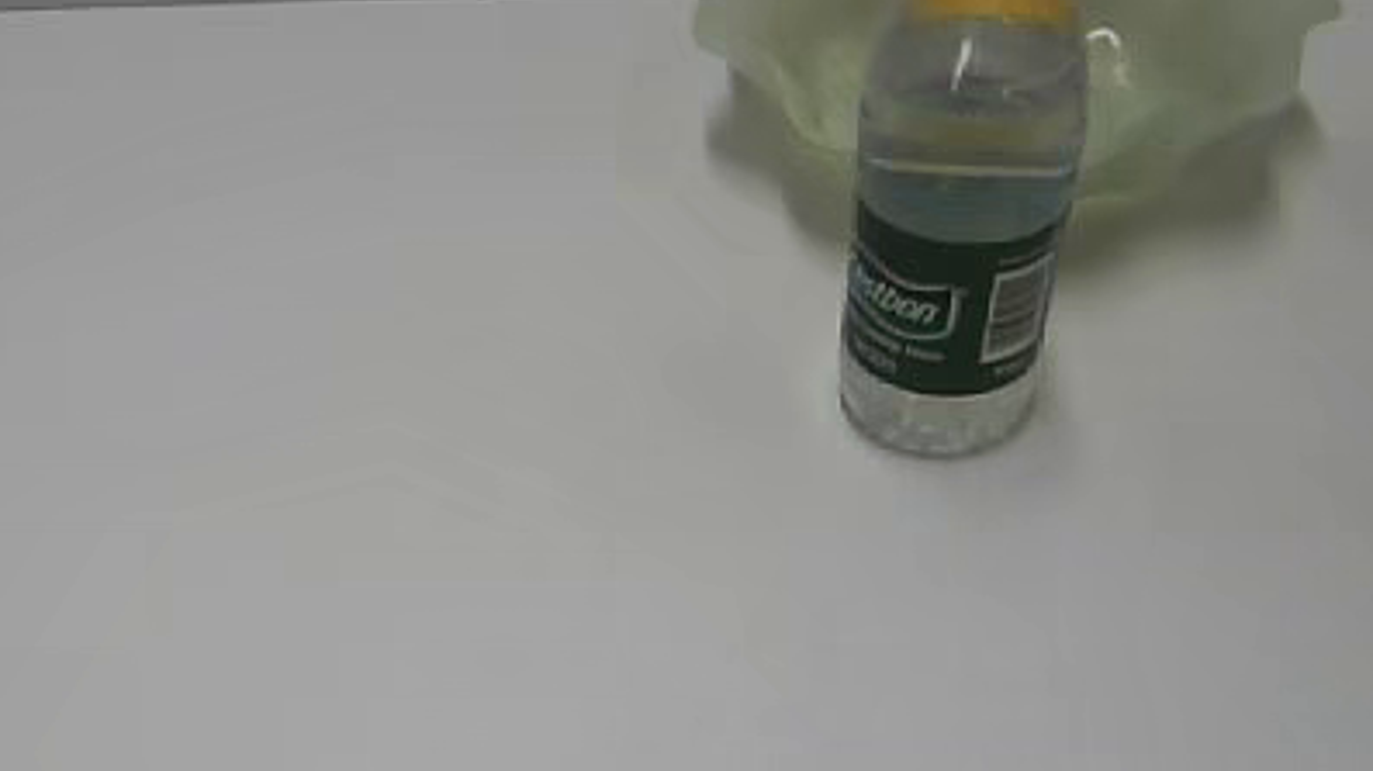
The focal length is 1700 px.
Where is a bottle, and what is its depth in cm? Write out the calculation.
Location: (973, 95)
Endpoints: (862, 151), (1075, 169)
Size in the image = √((1075 − 862)² + (169 − 151)²) = 214 px
Actual size ≈ 5.5 cm
Depth = focal length × actual size / size in the image = 1700 × 5.5 / 214 = 43.7 cm
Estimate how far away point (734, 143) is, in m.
0.616
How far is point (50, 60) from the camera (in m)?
0.662
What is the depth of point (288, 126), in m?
0.629
